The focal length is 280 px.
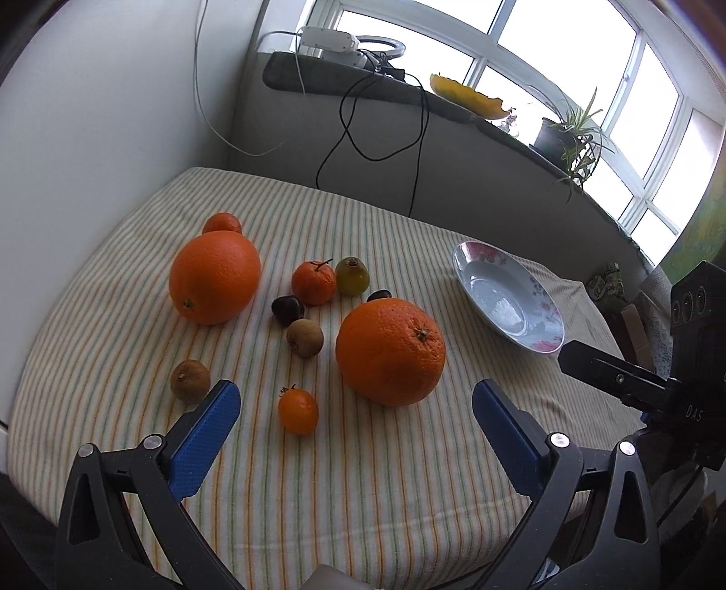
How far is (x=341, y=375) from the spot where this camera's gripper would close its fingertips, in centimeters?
6.7

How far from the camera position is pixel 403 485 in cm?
14.9

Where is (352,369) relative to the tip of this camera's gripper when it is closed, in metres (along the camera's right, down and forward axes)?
(-0.003, 0.005, 0.035)

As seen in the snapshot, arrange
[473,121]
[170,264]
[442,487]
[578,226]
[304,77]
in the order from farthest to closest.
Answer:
1. [578,226]
2. [473,121]
3. [304,77]
4. [170,264]
5. [442,487]

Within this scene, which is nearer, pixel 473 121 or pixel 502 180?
pixel 473 121

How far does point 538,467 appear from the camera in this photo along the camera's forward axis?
0.06 meters

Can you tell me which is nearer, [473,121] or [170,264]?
[170,264]

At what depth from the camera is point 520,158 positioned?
19.70 inches

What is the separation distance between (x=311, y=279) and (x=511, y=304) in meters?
0.26

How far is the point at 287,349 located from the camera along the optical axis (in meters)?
0.20

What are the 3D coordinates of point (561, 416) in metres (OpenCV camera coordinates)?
(0.222, 0.123, 0.225)

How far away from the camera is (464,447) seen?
179 millimetres

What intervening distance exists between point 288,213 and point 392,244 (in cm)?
13.1

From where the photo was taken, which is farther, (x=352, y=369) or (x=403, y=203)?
(x=403, y=203)

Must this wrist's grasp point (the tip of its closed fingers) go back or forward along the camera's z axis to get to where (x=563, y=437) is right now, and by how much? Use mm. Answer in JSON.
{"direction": "back", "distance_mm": 70}

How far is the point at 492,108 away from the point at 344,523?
69.4cm

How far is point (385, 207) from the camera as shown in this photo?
0.61 m

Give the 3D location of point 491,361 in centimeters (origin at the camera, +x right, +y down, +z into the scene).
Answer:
(13.2, 5.7, 25.1)

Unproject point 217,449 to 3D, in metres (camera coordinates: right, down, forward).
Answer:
(-0.050, 0.052, 0.081)

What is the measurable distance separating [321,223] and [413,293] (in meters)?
0.14

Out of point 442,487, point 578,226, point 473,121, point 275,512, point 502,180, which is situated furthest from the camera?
point 578,226

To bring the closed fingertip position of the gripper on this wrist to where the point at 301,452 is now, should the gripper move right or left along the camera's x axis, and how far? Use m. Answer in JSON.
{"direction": "left", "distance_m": 0.033}

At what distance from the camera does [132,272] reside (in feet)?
0.61

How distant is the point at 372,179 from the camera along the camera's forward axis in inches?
21.96

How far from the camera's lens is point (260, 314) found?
0.685 ft

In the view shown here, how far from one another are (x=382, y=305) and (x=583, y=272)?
96.0 cm

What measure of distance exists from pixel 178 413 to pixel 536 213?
802mm
